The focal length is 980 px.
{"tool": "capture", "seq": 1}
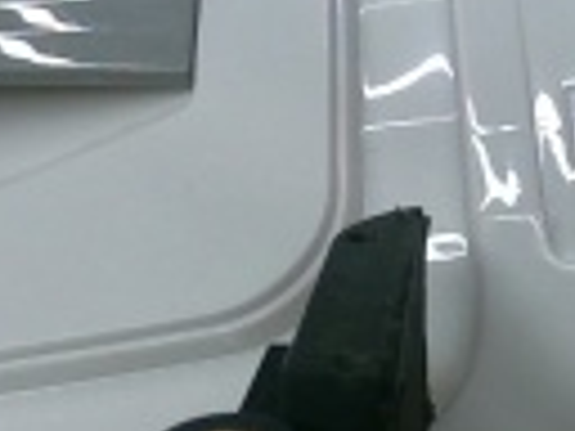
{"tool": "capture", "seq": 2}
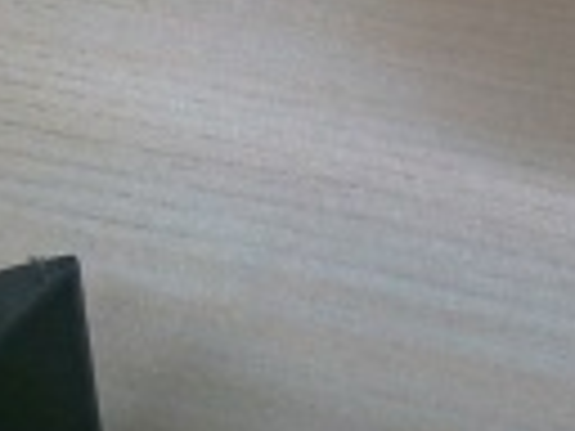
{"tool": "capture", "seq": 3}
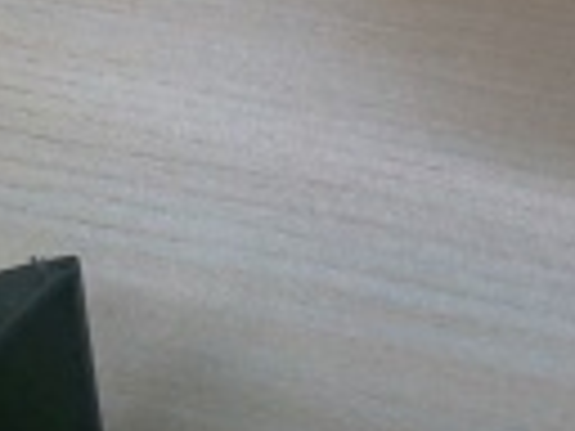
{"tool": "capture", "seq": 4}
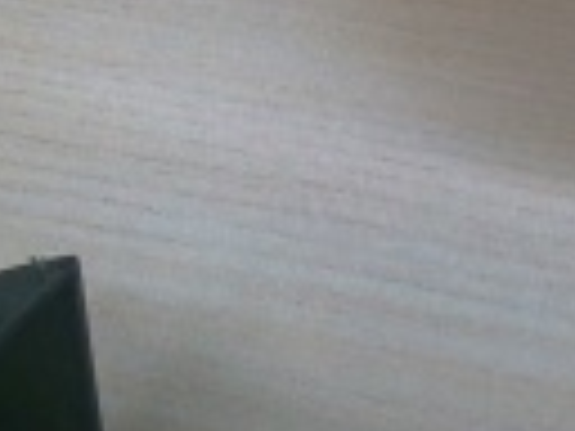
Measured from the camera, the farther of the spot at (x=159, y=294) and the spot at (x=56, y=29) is the spot at (x=56, y=29).
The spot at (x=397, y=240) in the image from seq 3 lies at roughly 11.0 centimetres from the camera.
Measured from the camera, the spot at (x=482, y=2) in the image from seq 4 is 12.4 centimetres away.
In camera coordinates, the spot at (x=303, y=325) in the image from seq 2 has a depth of 10.7 centimetres.
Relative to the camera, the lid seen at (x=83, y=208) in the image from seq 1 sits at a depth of 11.6 centimetres.
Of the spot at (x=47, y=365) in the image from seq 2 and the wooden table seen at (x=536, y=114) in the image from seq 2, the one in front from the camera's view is the spot at (x=47, y=365) in the image from seq 2.
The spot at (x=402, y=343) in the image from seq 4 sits 10.4 centimetres from the camera.
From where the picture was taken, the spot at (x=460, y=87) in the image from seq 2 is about 11.8 centimetres away.
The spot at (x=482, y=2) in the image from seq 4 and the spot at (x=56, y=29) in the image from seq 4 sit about 5.5 centimetres from each other.
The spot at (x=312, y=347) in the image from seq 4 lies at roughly 10.6 centimetres from the camera.
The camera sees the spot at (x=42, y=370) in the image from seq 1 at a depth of 10.8 centimetres.
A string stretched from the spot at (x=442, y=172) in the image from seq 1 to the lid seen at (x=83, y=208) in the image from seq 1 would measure 4.1 centimetres.
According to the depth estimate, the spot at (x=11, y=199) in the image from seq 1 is 12.1 centimetres from the camera.
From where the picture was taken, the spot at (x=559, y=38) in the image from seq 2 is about 11.9 centimetres away.
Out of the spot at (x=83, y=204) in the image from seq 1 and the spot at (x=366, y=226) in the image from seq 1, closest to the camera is the spot at (x=366, y=226) in the image from seq 1.
